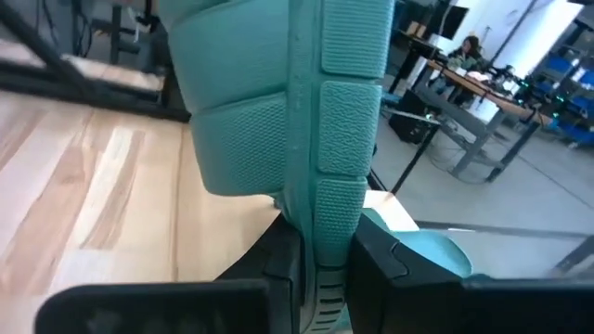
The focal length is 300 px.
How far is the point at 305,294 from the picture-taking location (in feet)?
0.29

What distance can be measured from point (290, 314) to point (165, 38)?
0.48 m

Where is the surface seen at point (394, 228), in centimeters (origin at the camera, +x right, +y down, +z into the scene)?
(14.1, 9.2, 42.6)

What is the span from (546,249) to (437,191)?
3.144ft

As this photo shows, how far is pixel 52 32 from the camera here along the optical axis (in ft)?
4.19

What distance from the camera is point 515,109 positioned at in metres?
2.79

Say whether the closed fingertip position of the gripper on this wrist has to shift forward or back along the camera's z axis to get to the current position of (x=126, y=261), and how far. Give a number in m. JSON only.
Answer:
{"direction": "forward", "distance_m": 0.188}

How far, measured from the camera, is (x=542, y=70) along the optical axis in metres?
3.86

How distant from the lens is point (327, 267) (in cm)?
8.5

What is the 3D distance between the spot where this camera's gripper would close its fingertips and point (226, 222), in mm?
300

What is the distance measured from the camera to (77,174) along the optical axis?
363 mm

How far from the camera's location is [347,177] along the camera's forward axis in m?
0.08

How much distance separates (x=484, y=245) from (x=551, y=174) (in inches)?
118.70

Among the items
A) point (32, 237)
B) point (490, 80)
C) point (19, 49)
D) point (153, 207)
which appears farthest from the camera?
point (490, 80)

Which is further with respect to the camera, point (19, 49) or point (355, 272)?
point (19, 49)

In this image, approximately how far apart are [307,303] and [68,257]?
29.2 centimetres

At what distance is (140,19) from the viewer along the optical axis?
137.3 centimetres

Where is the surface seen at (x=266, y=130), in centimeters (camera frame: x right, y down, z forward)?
(-0.8, -0.9, 8.2)

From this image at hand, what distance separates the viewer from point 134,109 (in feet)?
1.65

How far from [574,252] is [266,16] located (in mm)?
3260

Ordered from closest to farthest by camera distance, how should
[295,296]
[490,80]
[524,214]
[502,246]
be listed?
[295,296] → [502,246] → [524,214] → [490,80]

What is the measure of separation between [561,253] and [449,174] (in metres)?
1.08

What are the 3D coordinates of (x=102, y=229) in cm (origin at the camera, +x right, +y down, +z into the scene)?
(-20.4, 7.0, 31.5)

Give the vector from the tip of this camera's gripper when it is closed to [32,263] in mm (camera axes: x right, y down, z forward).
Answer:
(-245, 70, 156)

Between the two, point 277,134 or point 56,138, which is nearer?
point 277,134

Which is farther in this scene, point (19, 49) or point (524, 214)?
point (524, 214)

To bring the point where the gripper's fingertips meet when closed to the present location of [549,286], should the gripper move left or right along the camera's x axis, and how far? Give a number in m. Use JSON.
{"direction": "right", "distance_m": 0.019}
